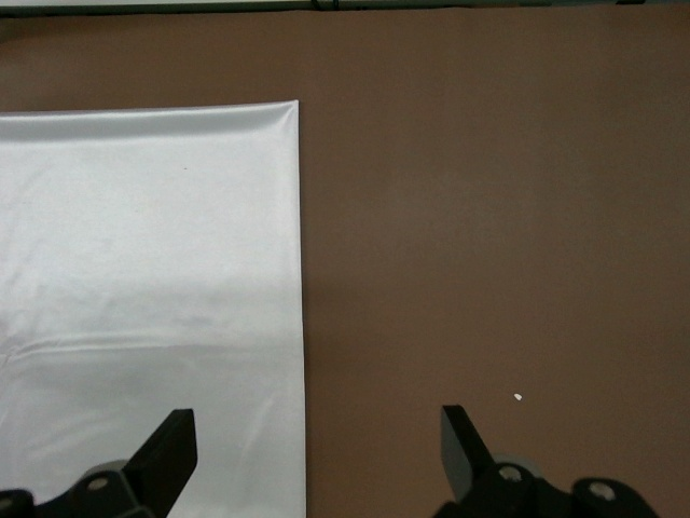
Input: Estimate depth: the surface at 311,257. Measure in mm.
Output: ~574 millimetres.
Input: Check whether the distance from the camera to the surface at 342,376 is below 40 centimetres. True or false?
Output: False.
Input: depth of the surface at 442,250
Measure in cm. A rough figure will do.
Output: ~57 centimetres.
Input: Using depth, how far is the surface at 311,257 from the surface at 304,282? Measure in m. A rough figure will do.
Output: ~0.04 metres.
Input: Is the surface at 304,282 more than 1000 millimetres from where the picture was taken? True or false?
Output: False.
